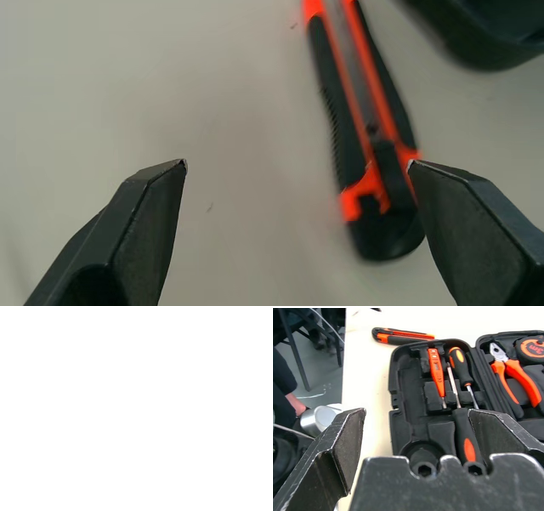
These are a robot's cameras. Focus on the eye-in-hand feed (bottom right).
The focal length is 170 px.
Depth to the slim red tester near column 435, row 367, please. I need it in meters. 0.275 meters
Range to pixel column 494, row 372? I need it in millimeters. 261 millimeters
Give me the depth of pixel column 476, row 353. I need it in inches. 11.1 inches
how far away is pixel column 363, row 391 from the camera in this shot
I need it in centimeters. 29.2 centimeters
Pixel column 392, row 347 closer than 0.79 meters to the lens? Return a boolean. true
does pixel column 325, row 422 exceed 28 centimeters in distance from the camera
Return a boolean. true
